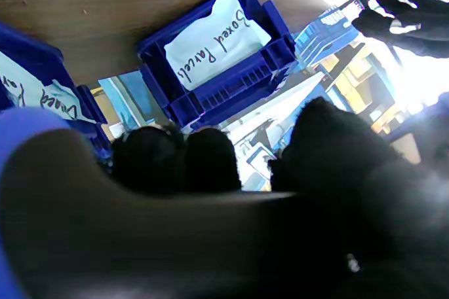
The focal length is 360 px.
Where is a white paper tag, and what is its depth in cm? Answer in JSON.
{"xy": [222, 37], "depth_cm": 49.9}
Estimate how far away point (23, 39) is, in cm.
32.7
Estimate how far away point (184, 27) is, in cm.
49.9
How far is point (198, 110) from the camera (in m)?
0.503
